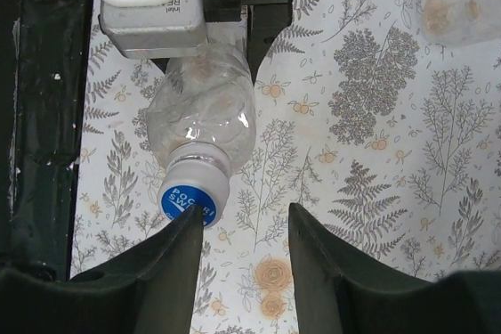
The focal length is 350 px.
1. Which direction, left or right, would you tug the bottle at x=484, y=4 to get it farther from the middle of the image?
right
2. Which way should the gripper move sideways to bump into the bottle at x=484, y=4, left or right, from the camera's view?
right
